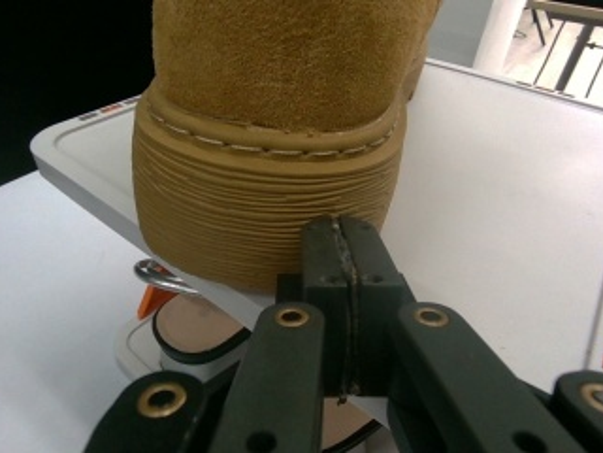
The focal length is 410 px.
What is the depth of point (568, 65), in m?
1.298
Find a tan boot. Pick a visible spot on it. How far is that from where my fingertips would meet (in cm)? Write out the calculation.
Where the fingertips would meet: pixel (331, 249), depth ≈ 11.2 cm
Tan boot: pixel (270, 129), depth ≈ 9.0 cm
Forward = object depth − fingertip depth = 9.0 − 11.2 = -2.2 cm
Right of the fingertips ≈ -1.5 cm
Down from the fingertips ≈ -2.8 cm
Straight-line distance = √(forward² + right² + down²) = √((-2.2)² + (-1.5)² + (-2.8)²) = 3.9 cm
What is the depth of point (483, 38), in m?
1.351
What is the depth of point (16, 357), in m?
0.289
